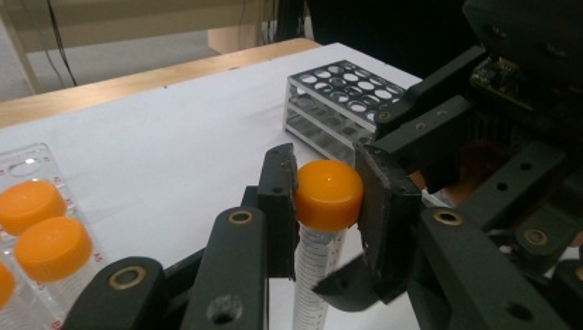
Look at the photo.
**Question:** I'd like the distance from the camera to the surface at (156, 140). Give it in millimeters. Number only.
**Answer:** 346

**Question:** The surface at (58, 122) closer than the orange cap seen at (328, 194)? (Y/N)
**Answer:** N

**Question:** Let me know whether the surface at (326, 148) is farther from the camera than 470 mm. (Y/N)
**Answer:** N

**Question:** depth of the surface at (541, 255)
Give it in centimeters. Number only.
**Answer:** 8

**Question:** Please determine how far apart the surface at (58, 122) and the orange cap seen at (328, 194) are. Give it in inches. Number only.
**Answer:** 15

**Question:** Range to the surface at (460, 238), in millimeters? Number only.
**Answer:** 64

